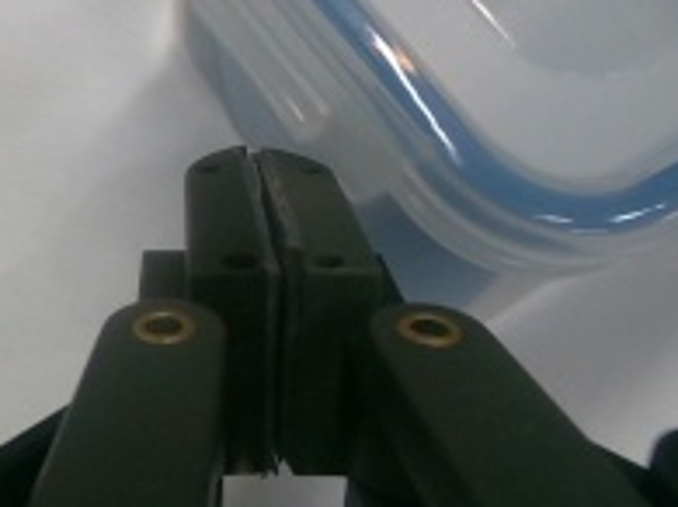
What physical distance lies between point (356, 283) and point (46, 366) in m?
0.054

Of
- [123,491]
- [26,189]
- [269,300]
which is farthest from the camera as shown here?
[26,189]

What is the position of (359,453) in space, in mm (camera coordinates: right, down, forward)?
(2, 22, 83)

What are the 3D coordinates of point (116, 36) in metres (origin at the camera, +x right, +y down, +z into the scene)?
(-0.042, -0.041, 0.137)

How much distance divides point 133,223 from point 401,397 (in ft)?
0.214

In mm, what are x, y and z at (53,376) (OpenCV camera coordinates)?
(-43, 19, 109)

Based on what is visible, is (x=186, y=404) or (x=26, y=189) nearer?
(x=186, y=404)

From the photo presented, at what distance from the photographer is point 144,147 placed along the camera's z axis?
130mm

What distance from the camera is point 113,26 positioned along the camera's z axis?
0.453ft

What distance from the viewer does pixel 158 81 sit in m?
0.136

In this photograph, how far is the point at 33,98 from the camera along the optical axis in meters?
0.127

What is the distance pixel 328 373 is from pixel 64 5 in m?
0.095

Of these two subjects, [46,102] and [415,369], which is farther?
[46,102]

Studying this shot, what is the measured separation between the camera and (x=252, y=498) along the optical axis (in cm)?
9.7

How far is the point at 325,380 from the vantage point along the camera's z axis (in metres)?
0.085

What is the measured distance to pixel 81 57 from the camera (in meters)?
0.133

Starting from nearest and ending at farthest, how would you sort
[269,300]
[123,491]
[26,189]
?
[123,491]
[269,300]
[26,189]

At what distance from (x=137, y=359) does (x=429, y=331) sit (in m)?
0.031

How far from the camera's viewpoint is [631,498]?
2.41 inches

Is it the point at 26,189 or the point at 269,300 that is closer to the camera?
the point at 269,300

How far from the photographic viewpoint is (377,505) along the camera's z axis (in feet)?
0.262
